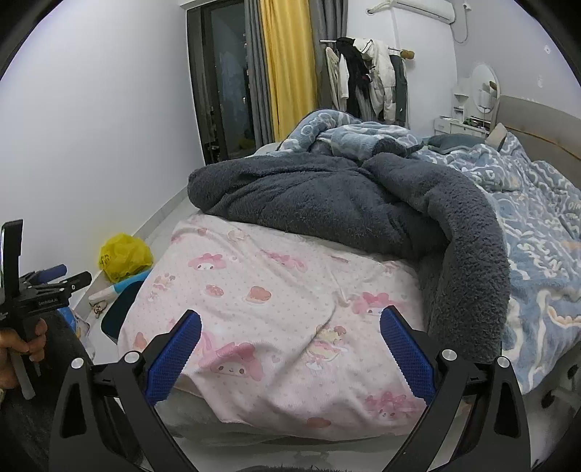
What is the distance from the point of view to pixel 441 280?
0.595 feet

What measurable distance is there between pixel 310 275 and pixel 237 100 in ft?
8.346

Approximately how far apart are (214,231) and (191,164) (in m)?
2.039

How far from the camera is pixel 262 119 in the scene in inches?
71.97

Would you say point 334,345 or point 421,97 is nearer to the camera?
point 334,345

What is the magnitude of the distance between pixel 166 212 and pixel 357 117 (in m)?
1.820

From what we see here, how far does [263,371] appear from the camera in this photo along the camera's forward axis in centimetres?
19.9

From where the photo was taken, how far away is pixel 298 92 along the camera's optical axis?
67.20 inches

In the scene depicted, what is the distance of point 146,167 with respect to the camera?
1.365 metres

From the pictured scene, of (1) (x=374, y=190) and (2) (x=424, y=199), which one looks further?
(1) (x=374, y=190)

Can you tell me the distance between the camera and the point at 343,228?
34.9 centimetres

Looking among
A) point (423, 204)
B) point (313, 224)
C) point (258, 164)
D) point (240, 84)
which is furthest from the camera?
point (240, 84)

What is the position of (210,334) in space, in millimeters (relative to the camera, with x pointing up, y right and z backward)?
(-105, -94, -236)

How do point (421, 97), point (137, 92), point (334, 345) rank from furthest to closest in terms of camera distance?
point (421, 97) → point (137, 92) → point (334, 345)

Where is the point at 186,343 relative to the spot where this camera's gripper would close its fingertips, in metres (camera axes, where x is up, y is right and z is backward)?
(-0.009, -0.049, 0.040)

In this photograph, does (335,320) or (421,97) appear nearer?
(335,320)

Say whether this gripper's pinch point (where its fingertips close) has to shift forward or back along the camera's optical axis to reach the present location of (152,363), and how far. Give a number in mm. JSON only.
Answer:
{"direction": "back", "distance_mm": 66}

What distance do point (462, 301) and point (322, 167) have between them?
41.7cm

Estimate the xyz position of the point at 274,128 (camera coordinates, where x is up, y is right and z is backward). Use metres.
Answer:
(1.087, -0.143, -1.876)

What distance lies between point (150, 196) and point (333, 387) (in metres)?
1.748

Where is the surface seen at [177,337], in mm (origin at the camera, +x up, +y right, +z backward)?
(-39, -49, -81)

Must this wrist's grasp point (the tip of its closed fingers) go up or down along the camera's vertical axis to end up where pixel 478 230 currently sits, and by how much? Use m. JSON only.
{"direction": "up", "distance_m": 0.050}

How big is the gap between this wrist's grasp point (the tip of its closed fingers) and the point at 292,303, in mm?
150

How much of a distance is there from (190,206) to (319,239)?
65.74 inches

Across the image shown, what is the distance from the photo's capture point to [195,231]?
439mm

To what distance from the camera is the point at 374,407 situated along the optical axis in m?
0.173

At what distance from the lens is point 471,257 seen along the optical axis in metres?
0.143
